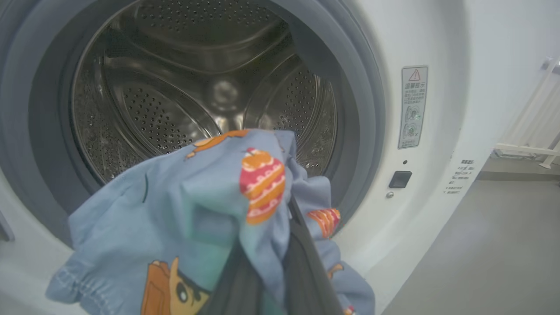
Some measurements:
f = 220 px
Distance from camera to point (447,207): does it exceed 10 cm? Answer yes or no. yes
